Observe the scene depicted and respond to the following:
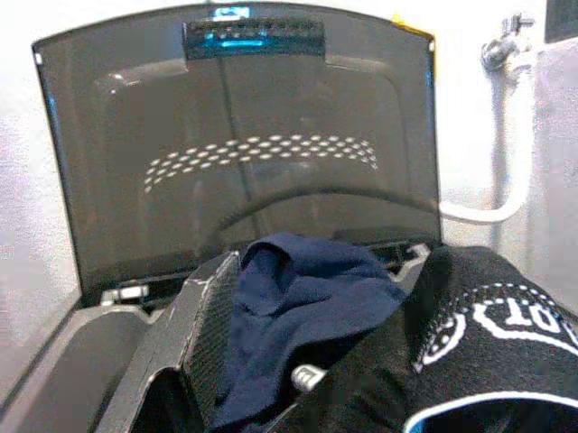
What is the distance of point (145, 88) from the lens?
0.374 m

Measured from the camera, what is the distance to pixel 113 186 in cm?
38.6

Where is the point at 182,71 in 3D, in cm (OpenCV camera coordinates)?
(-11.3, -15.0, 37.6)

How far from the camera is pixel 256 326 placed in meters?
0.319

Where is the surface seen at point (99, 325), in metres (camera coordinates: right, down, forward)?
(-0.185, 0.105, 0.349)

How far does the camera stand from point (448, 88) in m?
0.645

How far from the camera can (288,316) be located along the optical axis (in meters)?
0.294

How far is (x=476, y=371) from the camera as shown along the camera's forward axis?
0.062m

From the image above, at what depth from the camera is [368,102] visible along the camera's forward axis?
429 mm

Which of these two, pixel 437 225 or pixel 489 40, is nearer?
pixel 437 225

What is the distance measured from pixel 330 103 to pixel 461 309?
37.7 centimetres

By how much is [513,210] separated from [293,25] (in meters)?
0.390

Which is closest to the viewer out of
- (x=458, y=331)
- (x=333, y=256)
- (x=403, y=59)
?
(x=458, y=331)

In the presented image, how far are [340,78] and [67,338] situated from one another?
37.8 centimetres

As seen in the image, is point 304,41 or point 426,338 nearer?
point 426,338

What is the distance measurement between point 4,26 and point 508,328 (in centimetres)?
62.9

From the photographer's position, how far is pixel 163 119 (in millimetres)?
385

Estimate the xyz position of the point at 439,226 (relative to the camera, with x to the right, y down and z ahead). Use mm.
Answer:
(191, 14, 474)

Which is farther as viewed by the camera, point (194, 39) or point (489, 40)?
point (489, 40)

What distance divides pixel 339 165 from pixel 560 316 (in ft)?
1.263

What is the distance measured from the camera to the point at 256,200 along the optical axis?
0.437 metres

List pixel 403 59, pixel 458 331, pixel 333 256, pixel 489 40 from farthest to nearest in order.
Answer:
pixel 489 40 > pixel 403 59 > pixel 333 256 > pixel 458 331

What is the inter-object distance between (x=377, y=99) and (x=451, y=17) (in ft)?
1.051
